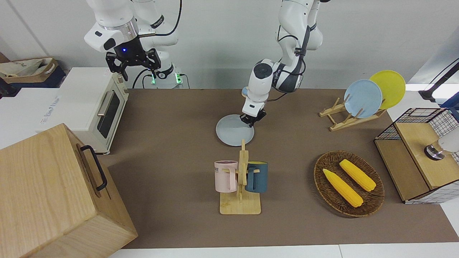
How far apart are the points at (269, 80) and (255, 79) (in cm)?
5.0
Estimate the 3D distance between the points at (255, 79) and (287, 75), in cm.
13.7
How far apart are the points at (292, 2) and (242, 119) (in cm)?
49.3
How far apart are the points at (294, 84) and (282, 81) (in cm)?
4.9
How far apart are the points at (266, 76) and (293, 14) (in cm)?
24.8
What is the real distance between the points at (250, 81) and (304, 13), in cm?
31.6
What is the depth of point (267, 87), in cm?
82.4
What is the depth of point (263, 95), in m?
0.858
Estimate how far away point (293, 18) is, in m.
0.805
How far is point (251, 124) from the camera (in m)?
1.069
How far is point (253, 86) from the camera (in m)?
0.827
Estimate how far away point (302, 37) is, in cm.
81.9
